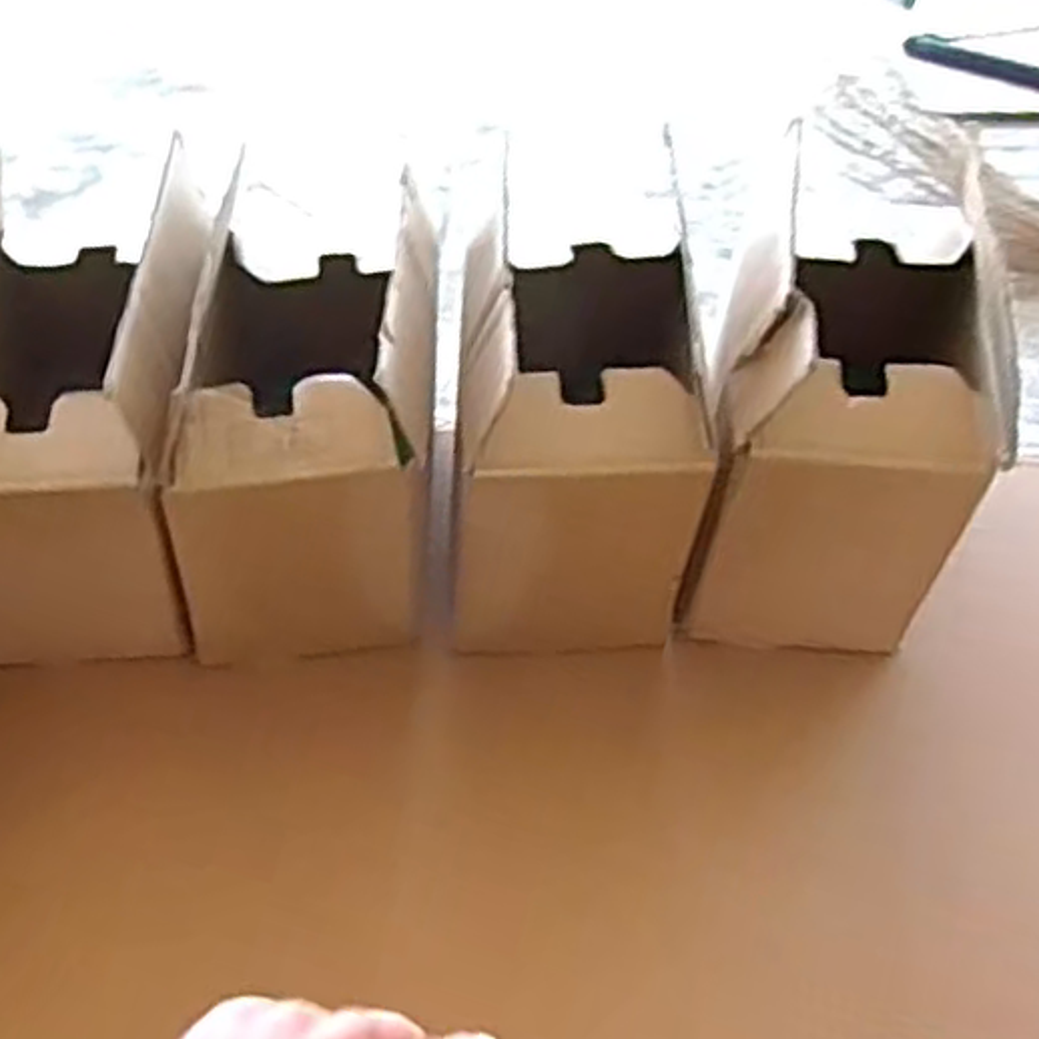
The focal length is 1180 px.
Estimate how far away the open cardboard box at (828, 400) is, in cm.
70.1
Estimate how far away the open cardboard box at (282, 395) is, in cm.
70.9
